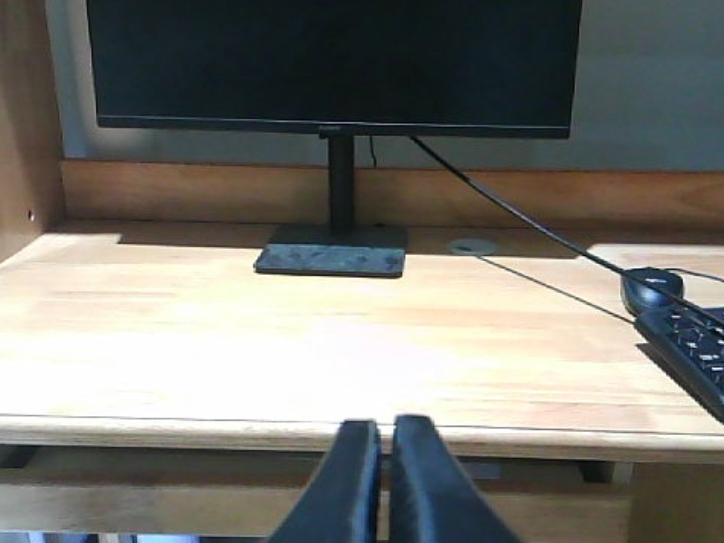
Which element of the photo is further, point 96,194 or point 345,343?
point 96,194

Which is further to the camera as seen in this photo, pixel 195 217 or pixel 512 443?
pixel 195 217

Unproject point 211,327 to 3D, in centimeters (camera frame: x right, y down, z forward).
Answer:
(-14.8, 5.5, 75.3)

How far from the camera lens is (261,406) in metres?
0.610

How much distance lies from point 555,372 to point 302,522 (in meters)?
0.607

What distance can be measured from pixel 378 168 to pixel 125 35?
0.361 m

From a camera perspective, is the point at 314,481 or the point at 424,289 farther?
the point at 424,289

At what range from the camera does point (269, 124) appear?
35.27 inches

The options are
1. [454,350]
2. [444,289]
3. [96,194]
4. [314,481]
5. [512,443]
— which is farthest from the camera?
[96,194]

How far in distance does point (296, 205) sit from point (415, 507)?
99.9 cm

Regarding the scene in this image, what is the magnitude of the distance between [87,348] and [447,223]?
0.542 meters

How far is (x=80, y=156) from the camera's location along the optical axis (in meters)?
1.126

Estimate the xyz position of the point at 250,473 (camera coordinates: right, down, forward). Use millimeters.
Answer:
(-90, 165, 620)

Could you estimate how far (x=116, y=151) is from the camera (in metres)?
1.128

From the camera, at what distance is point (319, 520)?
0.280ft

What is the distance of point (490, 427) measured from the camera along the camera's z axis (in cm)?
58.0

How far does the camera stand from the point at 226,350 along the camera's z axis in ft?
2.307

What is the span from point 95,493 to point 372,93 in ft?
1.699

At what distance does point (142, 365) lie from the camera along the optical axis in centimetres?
67.4

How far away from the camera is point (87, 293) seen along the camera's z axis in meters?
0.827

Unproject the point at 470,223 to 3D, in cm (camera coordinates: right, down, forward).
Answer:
(15.5, -6.8, 106.8)

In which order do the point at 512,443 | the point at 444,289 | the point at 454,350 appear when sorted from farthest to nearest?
the point at 444,289
the point at 454,350
the point at 512,443

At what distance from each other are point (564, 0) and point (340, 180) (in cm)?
34.6
